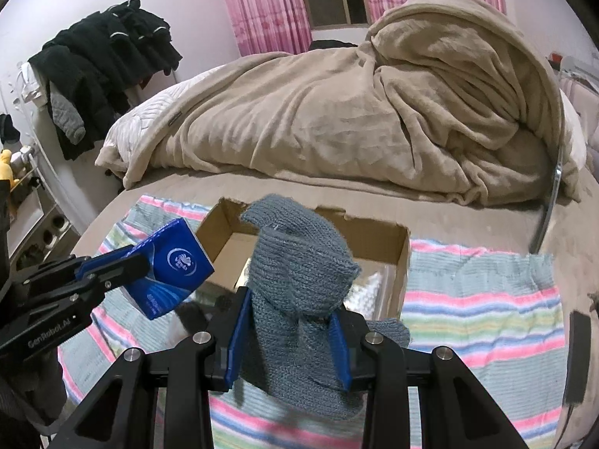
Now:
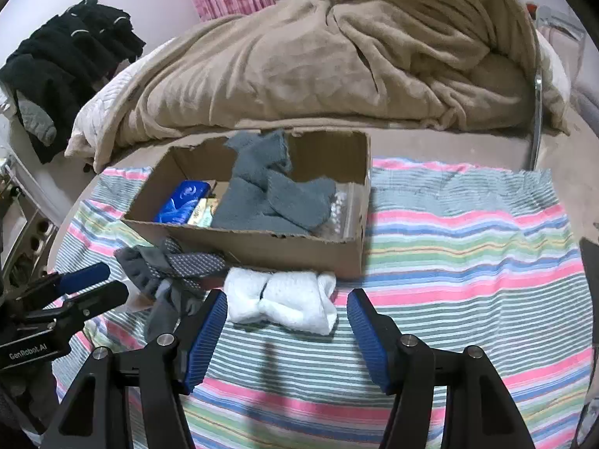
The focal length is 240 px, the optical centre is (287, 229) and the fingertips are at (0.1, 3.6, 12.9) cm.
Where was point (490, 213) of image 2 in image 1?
[495, 295]
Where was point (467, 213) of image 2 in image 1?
[476, 295]
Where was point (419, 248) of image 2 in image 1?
[433, 326]
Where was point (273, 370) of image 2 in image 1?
[293, 410]
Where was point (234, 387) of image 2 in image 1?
[257, 419]
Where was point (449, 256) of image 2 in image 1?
[455, 334]
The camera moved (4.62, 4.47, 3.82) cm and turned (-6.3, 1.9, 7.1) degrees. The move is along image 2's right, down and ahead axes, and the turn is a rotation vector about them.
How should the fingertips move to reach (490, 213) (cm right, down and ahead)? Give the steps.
Match in image 1: (495, 295)
Lens distortion: too large to triangulate
Depth ≈ 18.9 cm
Right of the camera ≈ 22.0 cm
Down from the camera ≈ -1.8 cm
Offset = (right, down, depth) − fingertips = (22.0, -1.8, 18.9) − (0.1, 3.6, 12.9) = (21.9, -5.4, 6.0) cm
Would the fingertips close on that exact spot? no
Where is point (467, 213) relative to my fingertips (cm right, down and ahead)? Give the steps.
Match in image 1: (476, 295)
Lens distortion: too large to triangulate
Depth ≈ 20.1 cm
Right of the camera ≈ 19.1 cm
Down from the camera ≈ -1.8 cm
Offset = (right, down, depth) − fingertips = (19.1, -1.8, 20.1) − (0.1, 3.6, 12.9) = (19.0, -5.4, 7.2) cm
Would the fingertips close on that exact spot? no
